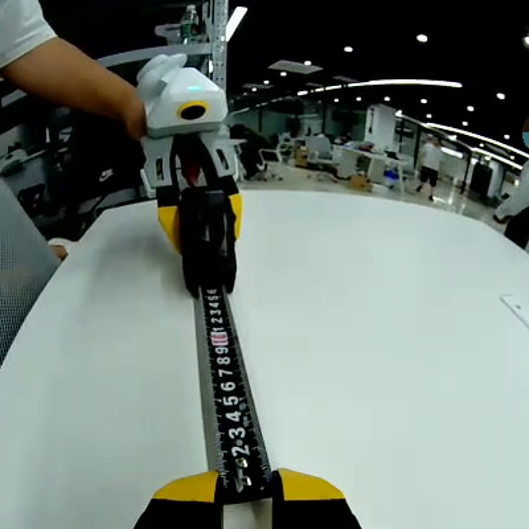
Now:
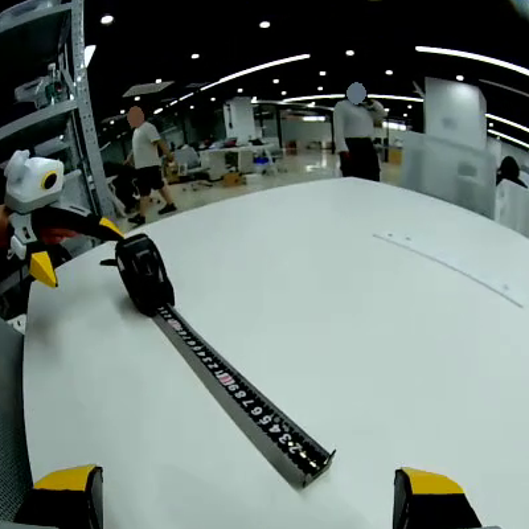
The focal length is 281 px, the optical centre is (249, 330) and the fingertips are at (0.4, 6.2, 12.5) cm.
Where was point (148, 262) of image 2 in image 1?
[210, 224]
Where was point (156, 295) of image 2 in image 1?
[209, 269]
